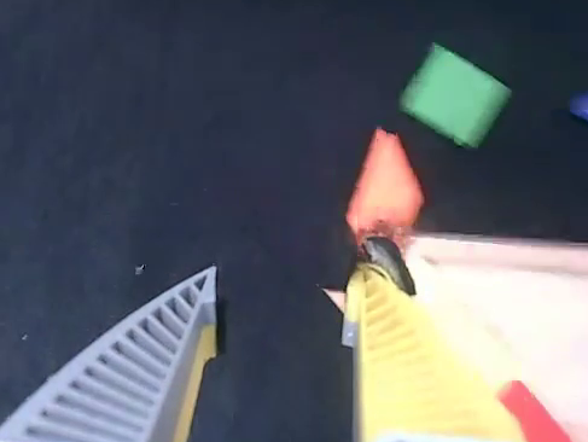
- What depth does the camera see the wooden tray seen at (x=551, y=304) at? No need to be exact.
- 11 inches, roughly.
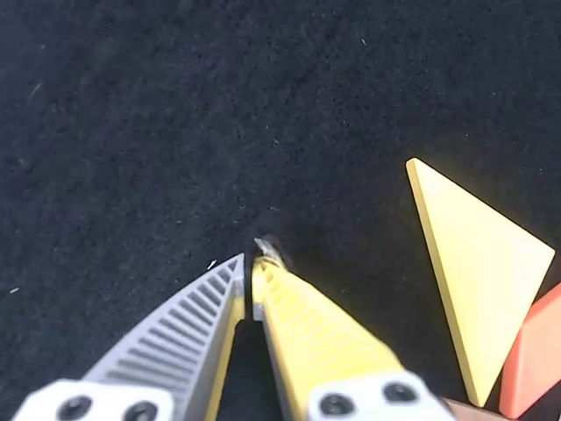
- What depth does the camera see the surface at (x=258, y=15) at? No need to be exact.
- 6 inches, roughly.
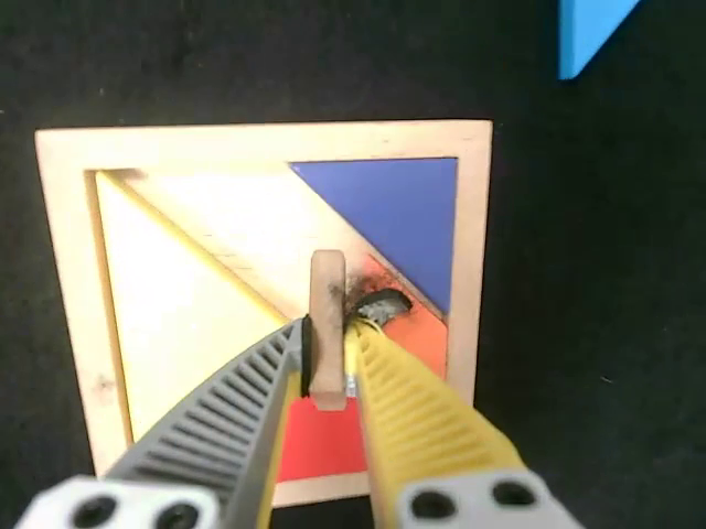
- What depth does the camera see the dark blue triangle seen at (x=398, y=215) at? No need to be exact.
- 6 inches, roughly.
